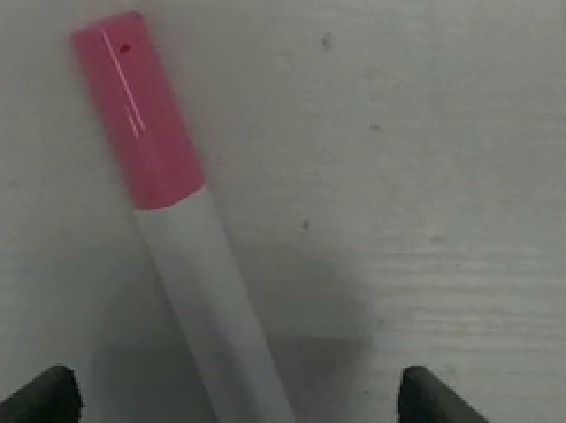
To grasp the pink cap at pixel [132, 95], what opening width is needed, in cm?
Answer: Best guess: 1.2 cm.
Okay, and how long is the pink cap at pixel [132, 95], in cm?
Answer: About 3.0 cm, I think.
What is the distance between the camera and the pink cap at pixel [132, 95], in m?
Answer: 0.140 m or so.
